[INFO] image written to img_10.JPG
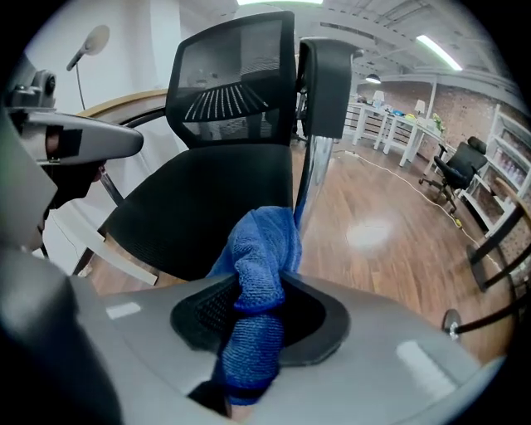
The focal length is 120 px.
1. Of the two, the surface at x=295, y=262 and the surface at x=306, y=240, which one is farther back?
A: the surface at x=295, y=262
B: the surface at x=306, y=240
B
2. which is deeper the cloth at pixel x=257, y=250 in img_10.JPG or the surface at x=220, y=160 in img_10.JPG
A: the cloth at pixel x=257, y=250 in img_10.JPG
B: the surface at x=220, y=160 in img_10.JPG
B
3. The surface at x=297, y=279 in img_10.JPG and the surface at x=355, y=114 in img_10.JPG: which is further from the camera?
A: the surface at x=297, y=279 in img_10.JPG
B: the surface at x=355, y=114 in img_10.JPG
B
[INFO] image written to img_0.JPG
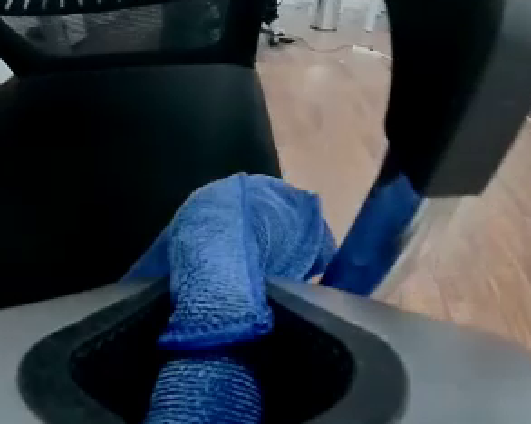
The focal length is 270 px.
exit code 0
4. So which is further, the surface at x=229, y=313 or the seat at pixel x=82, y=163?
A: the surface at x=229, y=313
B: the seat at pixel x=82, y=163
B
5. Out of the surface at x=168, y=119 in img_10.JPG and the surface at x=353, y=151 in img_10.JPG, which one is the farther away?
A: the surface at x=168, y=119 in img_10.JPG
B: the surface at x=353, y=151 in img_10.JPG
B
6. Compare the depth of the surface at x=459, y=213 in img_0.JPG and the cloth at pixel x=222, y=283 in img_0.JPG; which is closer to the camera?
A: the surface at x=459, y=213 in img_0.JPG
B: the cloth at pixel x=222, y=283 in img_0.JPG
B
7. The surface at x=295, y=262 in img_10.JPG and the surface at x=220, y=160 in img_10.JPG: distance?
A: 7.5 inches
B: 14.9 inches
B
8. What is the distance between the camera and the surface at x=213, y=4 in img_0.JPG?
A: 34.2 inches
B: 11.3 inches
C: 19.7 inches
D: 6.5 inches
B
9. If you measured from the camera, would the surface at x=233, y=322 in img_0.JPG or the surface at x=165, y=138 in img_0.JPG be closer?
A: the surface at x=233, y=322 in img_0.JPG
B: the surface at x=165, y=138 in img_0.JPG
A
